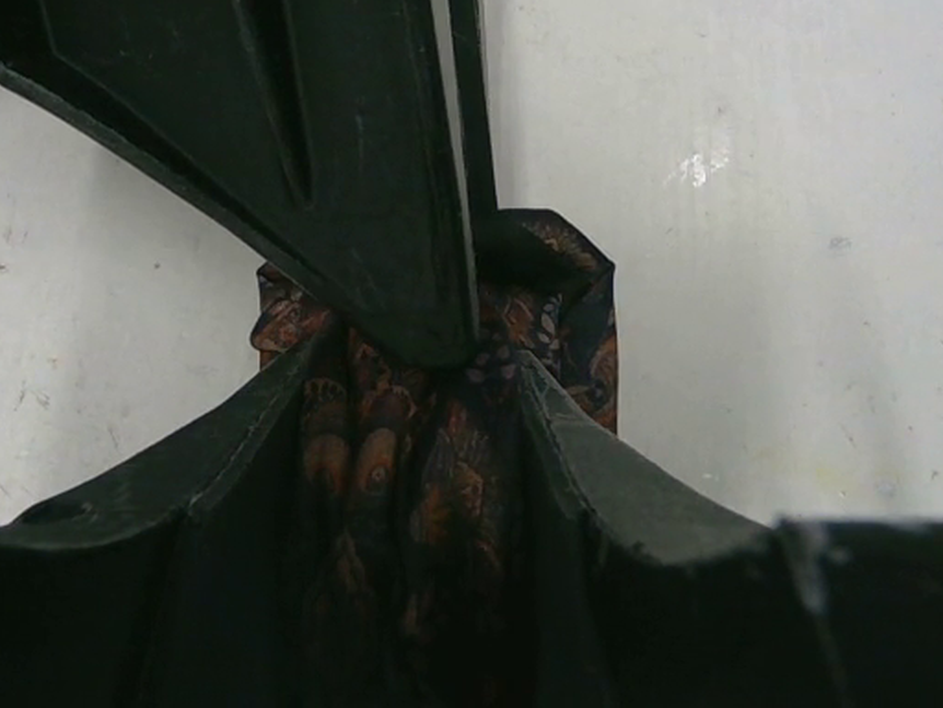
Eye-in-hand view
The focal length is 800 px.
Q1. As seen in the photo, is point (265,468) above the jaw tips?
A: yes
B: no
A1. B

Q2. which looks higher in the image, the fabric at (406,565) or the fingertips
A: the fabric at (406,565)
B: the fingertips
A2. B

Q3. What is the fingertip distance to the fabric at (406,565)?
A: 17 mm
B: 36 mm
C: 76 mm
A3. B

